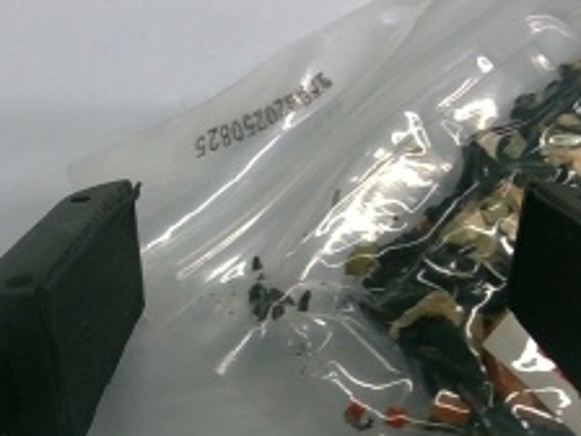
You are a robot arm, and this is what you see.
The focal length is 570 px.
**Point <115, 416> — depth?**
9.5 centimetres

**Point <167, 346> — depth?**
10.0 centimetres

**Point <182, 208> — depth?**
11.1 centimetres

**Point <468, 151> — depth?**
12.0 centimetres

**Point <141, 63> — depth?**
12.6 centimetres

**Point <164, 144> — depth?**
11.8 centimetres

